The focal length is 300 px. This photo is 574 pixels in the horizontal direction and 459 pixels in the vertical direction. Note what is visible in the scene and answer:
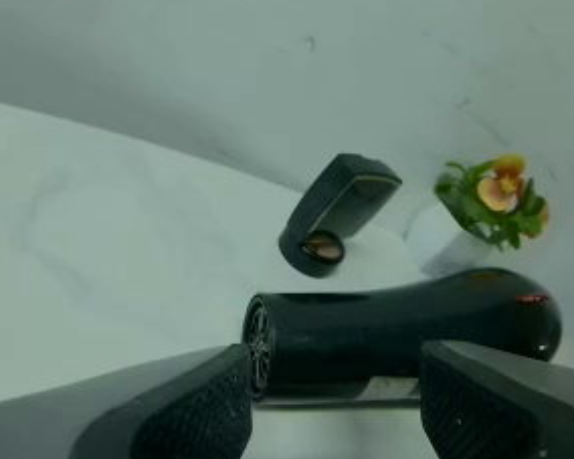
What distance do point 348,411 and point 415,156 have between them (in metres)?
0.230

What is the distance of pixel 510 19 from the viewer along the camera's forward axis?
0.625ft

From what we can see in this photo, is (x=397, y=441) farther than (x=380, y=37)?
No

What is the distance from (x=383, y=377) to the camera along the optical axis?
11.7 centimetres

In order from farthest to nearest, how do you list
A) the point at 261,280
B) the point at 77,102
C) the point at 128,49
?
the point at 77,102 > the point at 128,49 > the point at 261,280

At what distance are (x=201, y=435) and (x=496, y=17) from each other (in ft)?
1.097

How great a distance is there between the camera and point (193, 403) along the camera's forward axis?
69mm

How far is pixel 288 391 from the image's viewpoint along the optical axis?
11.9 centimetres

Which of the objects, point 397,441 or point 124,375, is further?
point 397,441

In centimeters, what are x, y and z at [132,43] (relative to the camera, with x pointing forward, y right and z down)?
(20.5, -12.5, -14.2)

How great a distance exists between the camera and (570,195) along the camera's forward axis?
31.3cm

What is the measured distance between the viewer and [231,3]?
0.192 m

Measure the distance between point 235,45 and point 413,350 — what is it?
23.6 cm

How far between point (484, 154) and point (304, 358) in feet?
0.949

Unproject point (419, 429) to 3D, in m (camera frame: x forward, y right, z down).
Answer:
(0.155, 0.074, 0.121)

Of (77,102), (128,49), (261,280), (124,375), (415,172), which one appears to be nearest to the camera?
(124,375)

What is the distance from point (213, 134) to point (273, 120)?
0.176 feet

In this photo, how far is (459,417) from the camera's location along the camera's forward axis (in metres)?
0.065

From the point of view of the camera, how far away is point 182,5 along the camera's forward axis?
0.190 metres

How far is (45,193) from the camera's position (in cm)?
14.5

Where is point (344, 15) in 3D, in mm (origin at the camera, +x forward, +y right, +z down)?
(198, 41, -165)

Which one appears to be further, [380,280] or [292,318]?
[380,280]

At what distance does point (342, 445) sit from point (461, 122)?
0.923 feet
